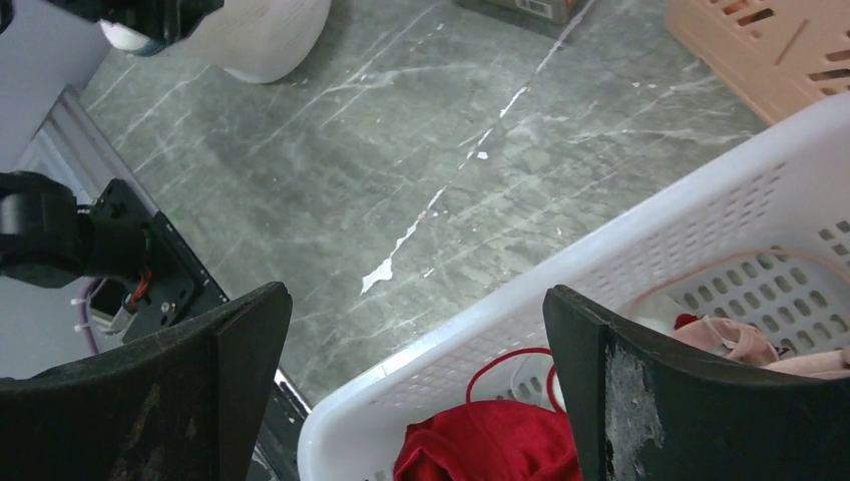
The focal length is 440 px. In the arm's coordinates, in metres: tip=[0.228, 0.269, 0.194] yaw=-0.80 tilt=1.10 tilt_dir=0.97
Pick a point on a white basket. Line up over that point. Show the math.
White basket: pixel (766, 199)
Spot straight below the gripper: (480, 303)
Offset right in the picture ~ 0.142 m
Offset up in the picture ~ 0.053 m
Picture right, in the arm's axes = (cos(yaw), sin(yaw)) = (cos(-0.80), sin(-0.80)) = (0.697, -0.717)
Picture up, in the arm's axes = (-sin(yaw), cos(yaw)) = (0.717, 0.697)
Move = offset right * picture right + offset up * picture up = 0.142 * (0.697, -0.717) + 0.053 * (0.717, 0.697) = (0.137, -0.065) m
New position = tip + move = (0.228, 0.269) + (0.137, -0.065) = (0.365, 0.204) m
Distance to move = sqrt(0.137**2 + (-0.065)**2) = 0.152 m
Lined up already (within 0.02 m)? 0.152 >= 0.02, so no
